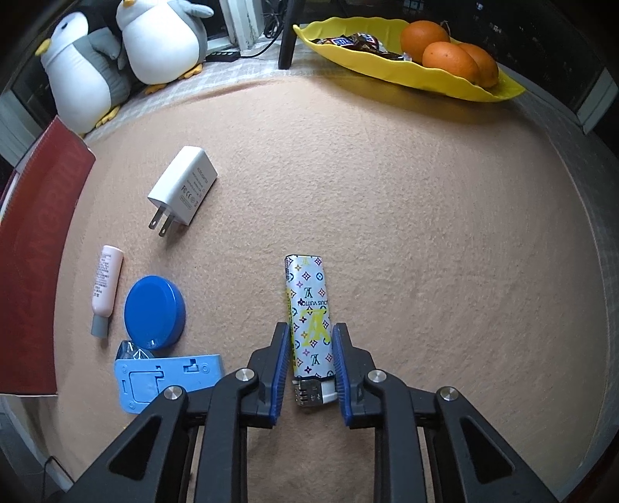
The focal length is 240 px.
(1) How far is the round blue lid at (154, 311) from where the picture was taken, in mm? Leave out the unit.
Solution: 128
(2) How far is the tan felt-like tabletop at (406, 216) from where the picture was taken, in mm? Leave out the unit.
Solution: 153
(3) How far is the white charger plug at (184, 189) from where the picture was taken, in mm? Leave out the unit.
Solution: 138
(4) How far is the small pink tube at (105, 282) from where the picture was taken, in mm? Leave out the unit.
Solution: 133
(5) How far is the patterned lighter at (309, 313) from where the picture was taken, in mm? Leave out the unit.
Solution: 124
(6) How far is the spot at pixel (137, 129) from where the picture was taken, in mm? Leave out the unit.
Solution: 209
